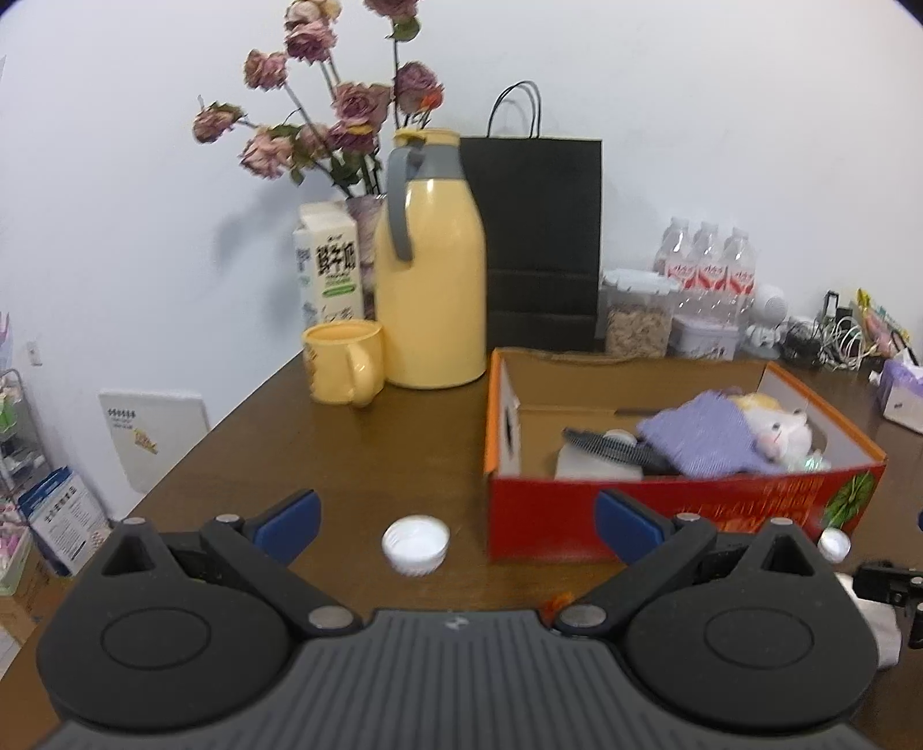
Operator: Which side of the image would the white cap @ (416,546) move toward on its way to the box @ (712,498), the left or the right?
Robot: Right
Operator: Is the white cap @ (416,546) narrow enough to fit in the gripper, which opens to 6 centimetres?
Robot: Yep
